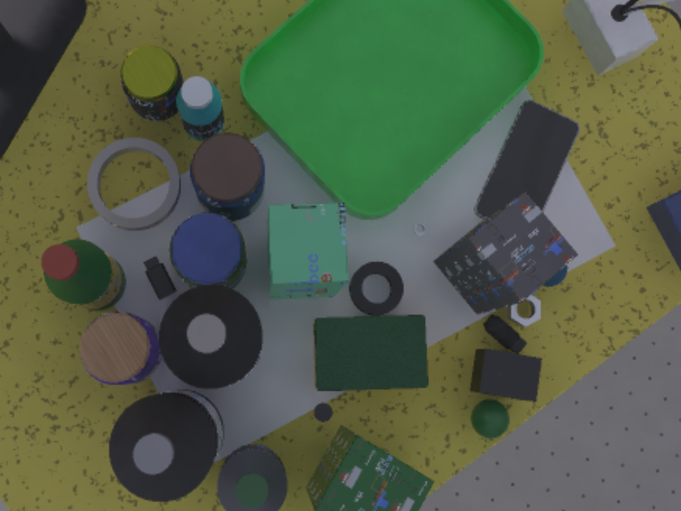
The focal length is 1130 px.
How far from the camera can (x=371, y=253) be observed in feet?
3.991

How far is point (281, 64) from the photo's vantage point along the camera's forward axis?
1.228m

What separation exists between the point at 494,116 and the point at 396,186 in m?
0.133

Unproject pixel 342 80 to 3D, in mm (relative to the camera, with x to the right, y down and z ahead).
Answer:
(2, -192, 1230)

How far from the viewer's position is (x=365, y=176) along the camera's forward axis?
122.1cm

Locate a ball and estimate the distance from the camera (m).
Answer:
[490,418], 1.168 m

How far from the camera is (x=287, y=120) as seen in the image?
1222 mm

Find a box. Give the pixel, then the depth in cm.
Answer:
(366, 491), 99.3 cm

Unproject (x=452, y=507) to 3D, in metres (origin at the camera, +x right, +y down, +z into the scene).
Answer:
(0.185, 0.414, 1.904)

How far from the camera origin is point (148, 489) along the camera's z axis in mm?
929

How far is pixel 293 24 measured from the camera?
47.88 inches

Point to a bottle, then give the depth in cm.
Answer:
(83, 274), 101.1 cm

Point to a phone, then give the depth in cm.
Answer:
[529,158], 123.0 cm

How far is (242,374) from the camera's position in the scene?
3.149 ft

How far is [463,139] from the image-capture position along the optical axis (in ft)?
3.920
